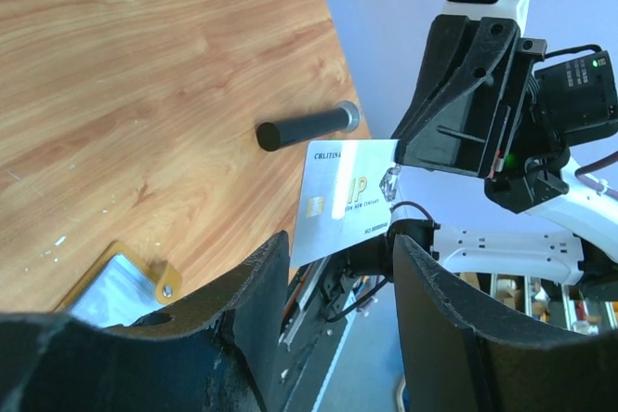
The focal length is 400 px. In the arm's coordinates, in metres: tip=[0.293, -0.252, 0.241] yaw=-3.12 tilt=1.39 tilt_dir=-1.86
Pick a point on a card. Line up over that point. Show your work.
Card: pixel (349, 179)
Spot straight below the gripper: (30, 273)
Error right in the picture ≈ 0.022 m
Error up in the picture ≈ 0.033 m
Picture right, in the arm's axes = (cos(yaw), sin(yaw)) = (cos(-3.12), sin(-3.12)) = (-1.000, -0.022)
Picture up, in the arm's axes = (-sin(yaw), cos(yaw)) = (0.022, -1.000)
Move = error right × picture right + error up × picture up = 0.022 × (-1.000, -0.022) + 0.033 × (0.022, -1.000) = (-0.021, -0.033) m
Target = tip + move = (0.293, -0.252) + (-0.021, -0.033) = (0.272, -0.285) m
Length of the move = √((-0.021)² + (-0.033)²) = 0.039 m
Lined up before moving (within 0.02 m)? 0.039 ≥ 0.02, so no
